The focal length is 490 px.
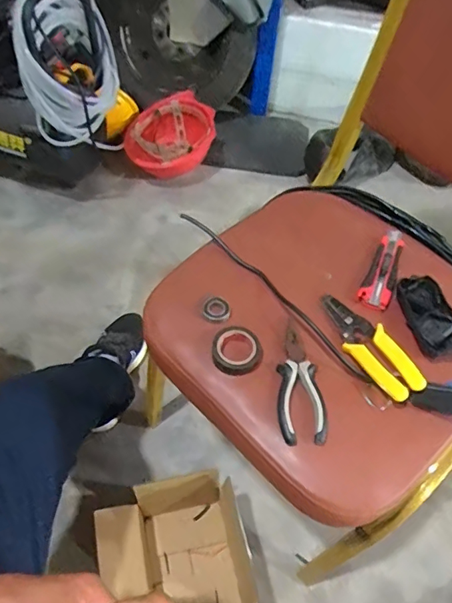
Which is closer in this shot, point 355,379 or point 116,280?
point 355,379

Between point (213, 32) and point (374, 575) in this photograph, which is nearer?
point (374, 575)

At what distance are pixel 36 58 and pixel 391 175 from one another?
912 mm

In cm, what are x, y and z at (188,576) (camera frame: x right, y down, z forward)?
(-6.5, 47.2, 82.3)

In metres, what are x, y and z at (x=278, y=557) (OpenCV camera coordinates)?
(0.093, 0.451, 0.848)

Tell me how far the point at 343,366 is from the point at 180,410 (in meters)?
0.510

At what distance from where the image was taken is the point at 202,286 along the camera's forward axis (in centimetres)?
60.2

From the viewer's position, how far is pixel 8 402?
1.849ft

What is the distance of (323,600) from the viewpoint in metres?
0.819

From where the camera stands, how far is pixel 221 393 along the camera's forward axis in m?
0.542

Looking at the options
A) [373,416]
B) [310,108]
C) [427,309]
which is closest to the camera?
[373,416]

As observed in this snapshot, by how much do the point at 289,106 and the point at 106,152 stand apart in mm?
621

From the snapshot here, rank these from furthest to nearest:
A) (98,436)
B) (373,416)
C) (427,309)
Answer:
(98,436)
(427,309)
(373,416)

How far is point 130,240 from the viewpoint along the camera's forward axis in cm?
127.6

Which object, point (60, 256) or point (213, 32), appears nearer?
point (60, 256)

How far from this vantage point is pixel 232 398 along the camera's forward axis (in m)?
0.538

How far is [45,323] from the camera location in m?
1.148

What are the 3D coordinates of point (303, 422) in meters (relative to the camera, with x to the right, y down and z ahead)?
(0.085, 0.133, 0.536)

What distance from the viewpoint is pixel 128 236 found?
1.277 metres

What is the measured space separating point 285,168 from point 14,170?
827 mm

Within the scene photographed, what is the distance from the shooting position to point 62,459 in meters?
0.590

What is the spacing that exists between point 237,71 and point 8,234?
763 mm

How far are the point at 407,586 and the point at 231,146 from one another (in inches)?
46.15
